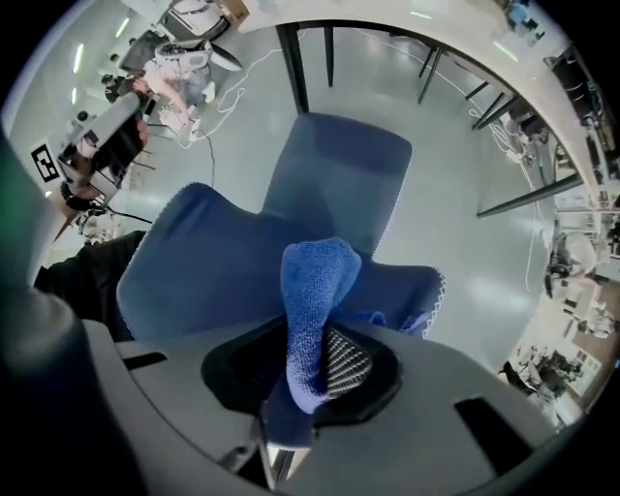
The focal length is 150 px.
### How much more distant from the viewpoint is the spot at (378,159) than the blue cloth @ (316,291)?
around 28.6 cm

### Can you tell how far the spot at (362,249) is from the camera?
around 41.0 cm

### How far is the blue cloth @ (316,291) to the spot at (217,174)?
around 129.0 cm

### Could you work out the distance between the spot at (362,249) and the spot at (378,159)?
around 27.3 cm

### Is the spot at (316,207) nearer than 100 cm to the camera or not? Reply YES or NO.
YES

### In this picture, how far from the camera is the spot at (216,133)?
around 94.7 cm

